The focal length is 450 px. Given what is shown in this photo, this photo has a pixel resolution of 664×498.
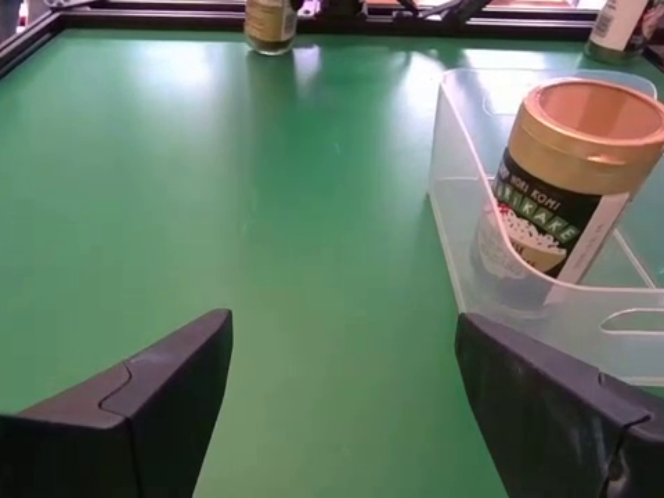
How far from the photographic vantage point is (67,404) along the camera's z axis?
0.192 ft

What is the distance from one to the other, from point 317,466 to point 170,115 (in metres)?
0.33

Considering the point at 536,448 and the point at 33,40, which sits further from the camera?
the point at 33,40

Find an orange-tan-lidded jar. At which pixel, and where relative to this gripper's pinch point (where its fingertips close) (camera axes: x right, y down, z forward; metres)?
(570,173), offset (0.088, -0.049, 0.067)

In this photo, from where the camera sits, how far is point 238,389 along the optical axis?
0.22 meters

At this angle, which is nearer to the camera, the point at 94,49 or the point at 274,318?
the point at 274,318

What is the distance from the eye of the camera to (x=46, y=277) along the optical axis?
261mm

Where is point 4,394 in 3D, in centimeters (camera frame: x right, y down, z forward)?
(-16.0, 7.1, 20.7)

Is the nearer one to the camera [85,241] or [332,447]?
[332,447]

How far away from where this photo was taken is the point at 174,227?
0.976ft

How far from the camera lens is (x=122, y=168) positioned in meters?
0.34

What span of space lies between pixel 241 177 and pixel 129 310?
137 millimetres

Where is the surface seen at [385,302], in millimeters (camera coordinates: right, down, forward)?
(30, 31, 261)

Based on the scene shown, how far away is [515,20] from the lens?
0.58m

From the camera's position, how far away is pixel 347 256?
0.29 metres

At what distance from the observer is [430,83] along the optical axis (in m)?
0.47

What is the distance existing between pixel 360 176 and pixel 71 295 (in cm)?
21.5

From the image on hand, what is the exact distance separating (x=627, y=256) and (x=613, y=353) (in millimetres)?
112
